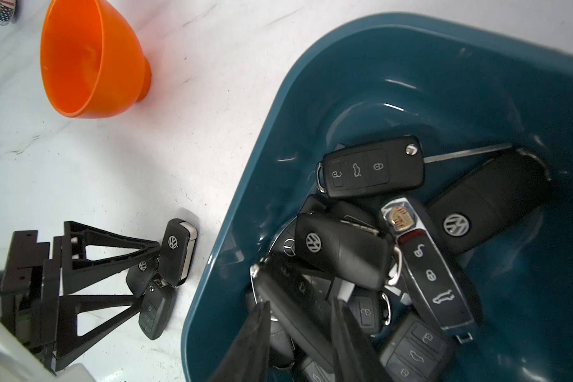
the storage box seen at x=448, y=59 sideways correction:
6.5 cm to the right
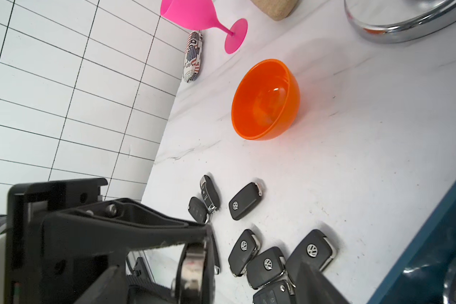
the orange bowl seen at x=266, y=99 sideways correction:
8.8 cm to the right
